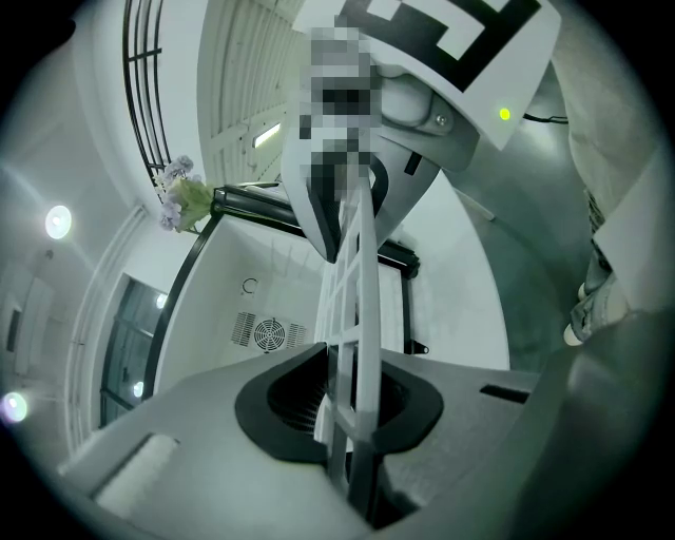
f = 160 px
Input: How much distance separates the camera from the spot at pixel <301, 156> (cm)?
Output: 8.5 centimeters
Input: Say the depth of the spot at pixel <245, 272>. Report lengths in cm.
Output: 43.7 centimeters
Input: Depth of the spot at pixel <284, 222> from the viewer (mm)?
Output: 295 millimeters
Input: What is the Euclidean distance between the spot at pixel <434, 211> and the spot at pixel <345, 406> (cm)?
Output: 44.8 centimeters
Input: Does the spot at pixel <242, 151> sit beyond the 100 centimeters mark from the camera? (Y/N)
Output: Y
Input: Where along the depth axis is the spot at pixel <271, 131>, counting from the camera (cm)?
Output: 258.9 centimeters
